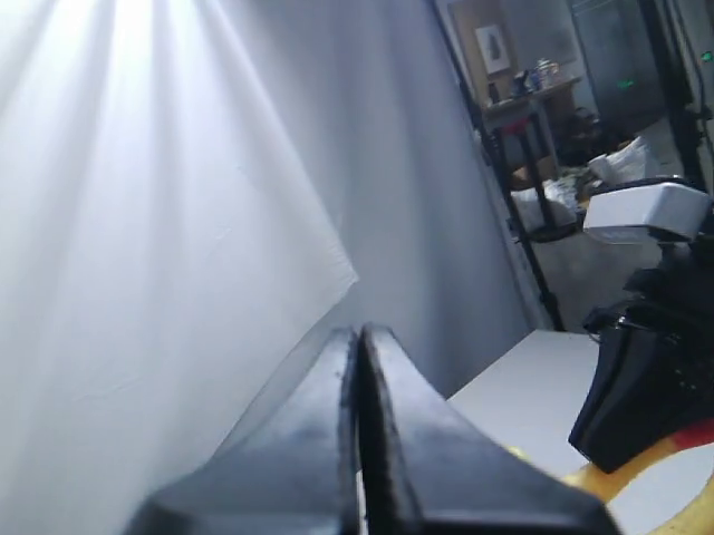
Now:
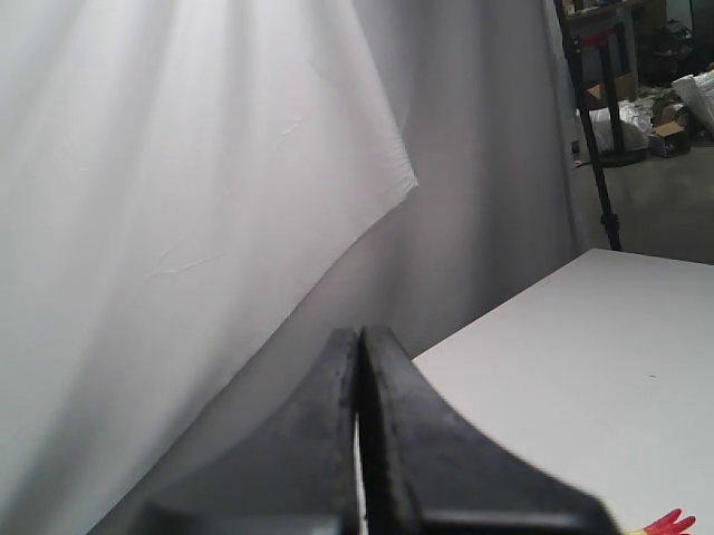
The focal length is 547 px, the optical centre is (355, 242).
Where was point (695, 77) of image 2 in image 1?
[608, 156]
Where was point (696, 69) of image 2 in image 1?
[608, 149]
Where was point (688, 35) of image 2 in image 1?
[596, 119]
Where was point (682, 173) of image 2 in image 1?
[610, 244]
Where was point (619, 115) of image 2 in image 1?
[545, 194]
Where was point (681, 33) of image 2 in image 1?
[589, 118]
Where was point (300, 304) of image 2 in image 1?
[244, 418]
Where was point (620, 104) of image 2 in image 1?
[545, 183]
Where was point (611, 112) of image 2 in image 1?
[538, 191]
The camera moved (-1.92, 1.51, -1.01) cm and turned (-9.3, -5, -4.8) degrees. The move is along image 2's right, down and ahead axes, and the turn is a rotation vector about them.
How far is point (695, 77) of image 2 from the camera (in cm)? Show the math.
In image 1: (608, 156)
Lens distortion: small
Corrected for the turn = (608, 156) rotated by (9.3, 5, 4.8) degrees = (691, 81)
Shift in x = 691 - 695 = -4 px, too small to triangulate
Depth by eye ≈ 241.9 cm
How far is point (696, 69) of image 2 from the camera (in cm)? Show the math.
In image 1: (608, 149)
Lens distortion: small
Corrected for the turn = (608, 149) rotated by (9.3, 5, 4.8) degrees = (692, 73)
Shift in x = 692 - 696 = -4 px, too small to triangulate
Depth by eye ≈ 308.1 cm
